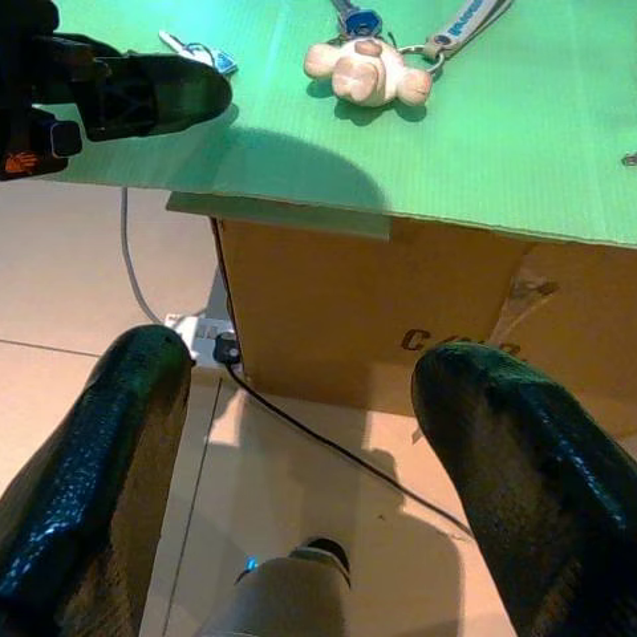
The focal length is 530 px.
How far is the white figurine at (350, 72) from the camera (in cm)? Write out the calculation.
True size: about 5.4 cm
Edge pixels: (305, 72), (427, 72)
Size in pixels = 427 - 305 = 122 px
Depth = focal length * true size / size in pixels = 530 * 5.4 / 122 = 23.5 cm
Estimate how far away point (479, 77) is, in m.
0.254
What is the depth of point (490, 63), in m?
0.259
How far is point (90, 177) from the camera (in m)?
0.231
